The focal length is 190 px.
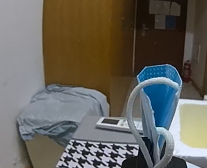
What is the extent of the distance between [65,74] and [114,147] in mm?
1205

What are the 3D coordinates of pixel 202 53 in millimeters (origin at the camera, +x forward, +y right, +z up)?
(2922, 1657, 556)

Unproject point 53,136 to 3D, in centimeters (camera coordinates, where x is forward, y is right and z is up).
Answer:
(113.8, -32.5, -31.8)

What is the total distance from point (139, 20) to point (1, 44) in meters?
3.189

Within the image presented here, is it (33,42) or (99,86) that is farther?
(99,86)

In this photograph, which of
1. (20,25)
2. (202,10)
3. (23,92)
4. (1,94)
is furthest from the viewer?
(202,10)

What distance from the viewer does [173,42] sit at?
12.117 ft

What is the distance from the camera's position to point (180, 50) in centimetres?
370.8

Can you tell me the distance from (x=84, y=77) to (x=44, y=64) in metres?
0.388

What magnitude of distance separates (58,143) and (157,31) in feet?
10.676

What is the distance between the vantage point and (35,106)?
1321 mm

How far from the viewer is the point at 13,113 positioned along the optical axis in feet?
3.950

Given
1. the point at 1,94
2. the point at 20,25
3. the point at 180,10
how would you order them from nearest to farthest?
1. the point at 1,94
2. the point at 20,25
3. the point at 180,10

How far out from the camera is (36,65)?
1510 mm

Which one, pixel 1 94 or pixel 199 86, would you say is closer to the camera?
pixel 1 94

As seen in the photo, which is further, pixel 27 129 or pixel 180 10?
pixel 180 10

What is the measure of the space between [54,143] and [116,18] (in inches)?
43.94

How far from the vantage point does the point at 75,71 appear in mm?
1573

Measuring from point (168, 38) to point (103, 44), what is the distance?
2680mm

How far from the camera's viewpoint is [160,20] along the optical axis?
3.644 m

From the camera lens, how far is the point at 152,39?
12.419 feet

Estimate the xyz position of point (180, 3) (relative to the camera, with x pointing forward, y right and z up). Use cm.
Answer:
(344.3, 148.0, 169.8)

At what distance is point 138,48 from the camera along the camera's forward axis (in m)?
3.904
